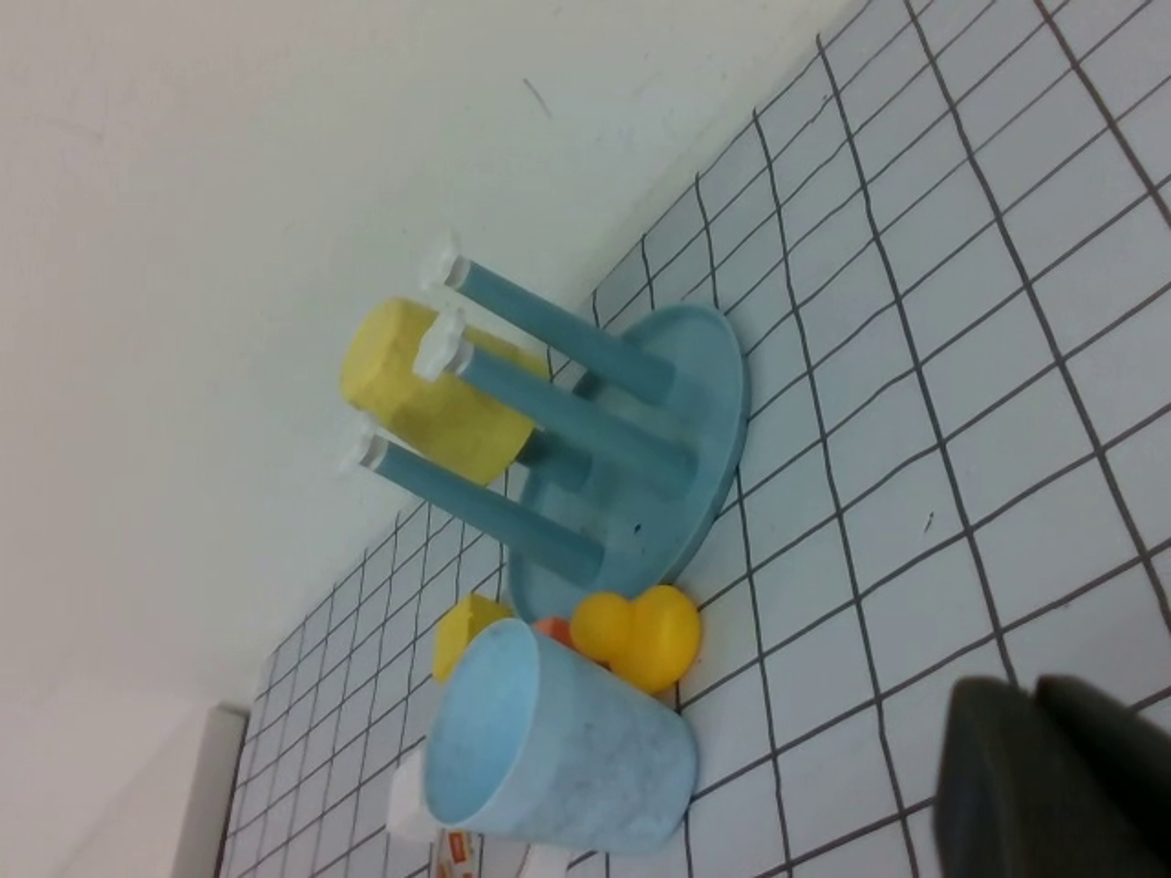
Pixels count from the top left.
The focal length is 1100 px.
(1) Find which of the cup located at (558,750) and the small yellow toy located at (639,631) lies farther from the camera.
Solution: the small yellow toy
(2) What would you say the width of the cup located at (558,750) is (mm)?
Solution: about 61 mm
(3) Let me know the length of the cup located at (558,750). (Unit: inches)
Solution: about 3.7 in
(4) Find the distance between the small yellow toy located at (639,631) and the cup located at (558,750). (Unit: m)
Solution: about 0.075 m
